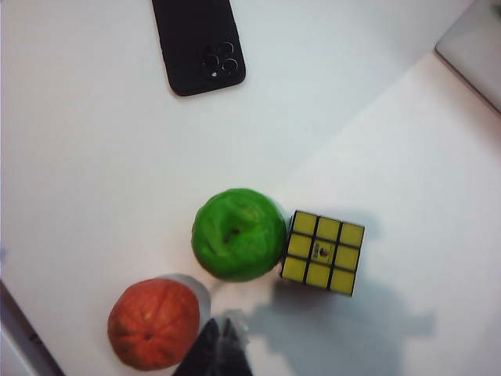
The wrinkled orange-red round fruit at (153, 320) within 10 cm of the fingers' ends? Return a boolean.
false

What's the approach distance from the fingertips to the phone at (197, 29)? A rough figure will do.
The forward distance from the fingertips along the gripper's pointing direction to the phone at (197, 29) is 13 in.

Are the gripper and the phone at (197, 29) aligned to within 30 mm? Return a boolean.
false

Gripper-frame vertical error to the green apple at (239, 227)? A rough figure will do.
The gripper's vertical error to the green apple at (239, 227), expressed in its own frame, is 4 in down.

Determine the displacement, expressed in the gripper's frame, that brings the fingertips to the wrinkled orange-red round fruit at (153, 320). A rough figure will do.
In the end effector's own frame, reaching the wrinkled orange-red round fruit at (153, 320) takes a move of 3 in to the left, 6 in down and 4 in forward.

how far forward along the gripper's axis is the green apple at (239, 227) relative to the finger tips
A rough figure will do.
The along-axis distance from the fingertips to the green apple at (239, 227) works out to 6 in.

